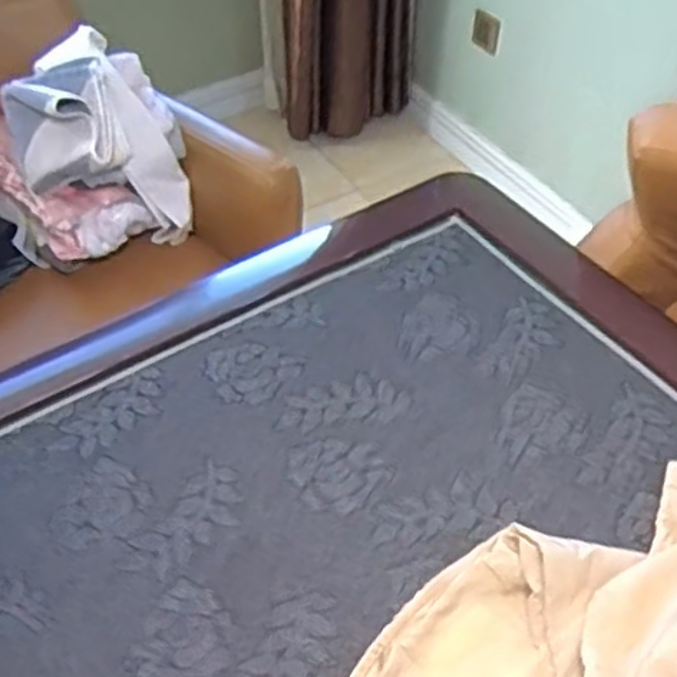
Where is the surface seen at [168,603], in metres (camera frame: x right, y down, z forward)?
(-0.158, 0.245, 0.754)

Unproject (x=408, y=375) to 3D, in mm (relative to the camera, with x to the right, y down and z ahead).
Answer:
(75, 43, 940)

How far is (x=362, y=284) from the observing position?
104.6 centimetres

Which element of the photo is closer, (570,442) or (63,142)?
(570,442)

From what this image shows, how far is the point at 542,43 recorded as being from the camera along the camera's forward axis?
88.37 inches

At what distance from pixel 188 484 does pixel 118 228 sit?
0.771m

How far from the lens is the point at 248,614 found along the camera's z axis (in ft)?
2.463

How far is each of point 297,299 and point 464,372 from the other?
22.5cm

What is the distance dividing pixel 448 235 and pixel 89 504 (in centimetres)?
56.8

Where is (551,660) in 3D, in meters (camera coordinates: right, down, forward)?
(0.180, 0.274, 0.703)

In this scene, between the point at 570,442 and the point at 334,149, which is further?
the point at 334,149

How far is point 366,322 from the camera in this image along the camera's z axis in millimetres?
998

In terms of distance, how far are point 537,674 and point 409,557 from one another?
0.154m

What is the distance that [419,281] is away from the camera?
1.055 metres

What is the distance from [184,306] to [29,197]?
579 millimetres

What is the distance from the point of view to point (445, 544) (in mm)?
795

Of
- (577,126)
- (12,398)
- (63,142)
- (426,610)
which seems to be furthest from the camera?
(577,126)

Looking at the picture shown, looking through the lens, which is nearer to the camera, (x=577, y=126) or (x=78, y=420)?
(x=78, y=420)

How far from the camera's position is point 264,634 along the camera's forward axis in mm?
736

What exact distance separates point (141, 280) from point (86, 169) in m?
0.270

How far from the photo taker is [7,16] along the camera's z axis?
4.695 feet

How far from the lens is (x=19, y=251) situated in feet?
4.846

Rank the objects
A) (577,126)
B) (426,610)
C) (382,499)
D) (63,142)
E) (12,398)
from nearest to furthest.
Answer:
(426,610)
(382,499)
(12,398)
(63,142)
(577,126)
